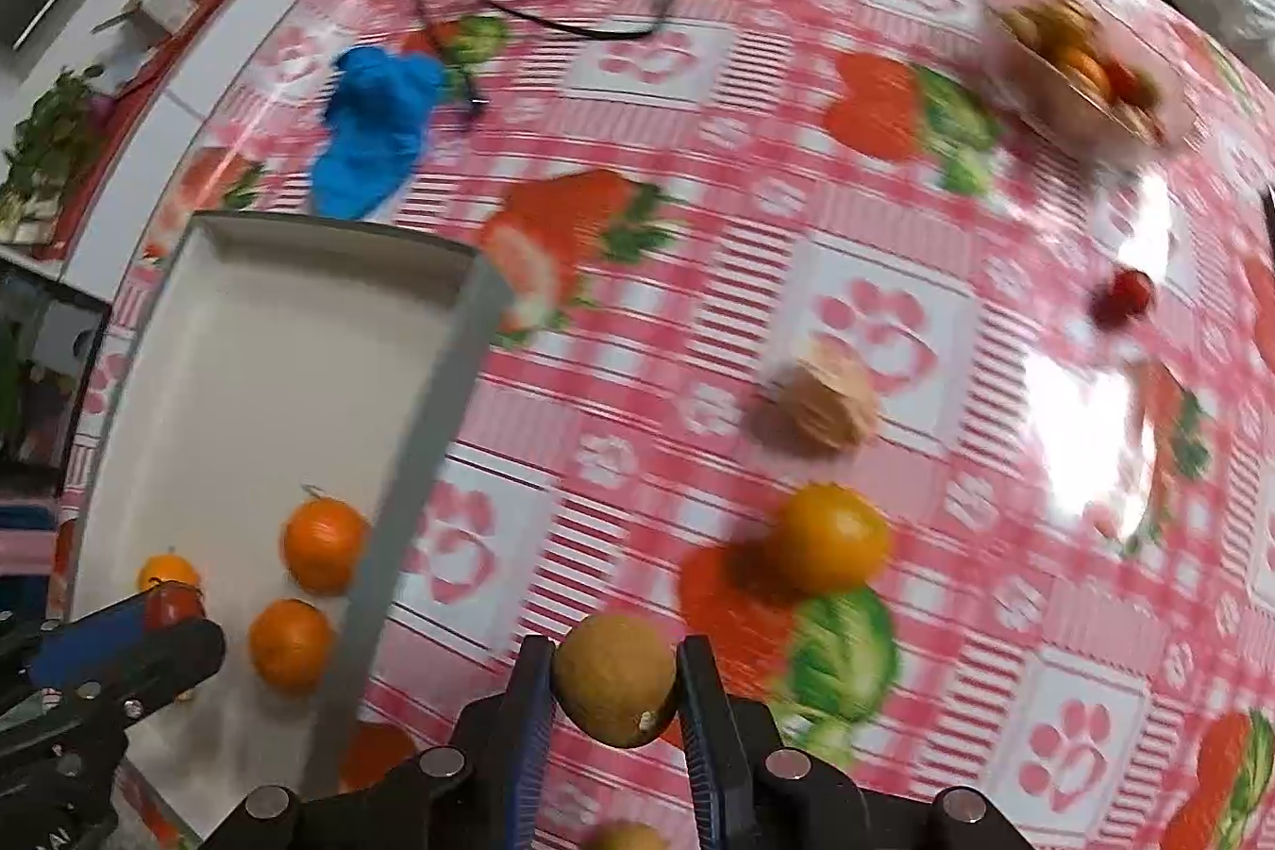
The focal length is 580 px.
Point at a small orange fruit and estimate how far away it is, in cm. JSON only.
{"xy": [828, 541], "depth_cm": 15.6}
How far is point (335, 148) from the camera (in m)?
0.24
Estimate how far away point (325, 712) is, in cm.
18.2
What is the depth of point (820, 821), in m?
0.07
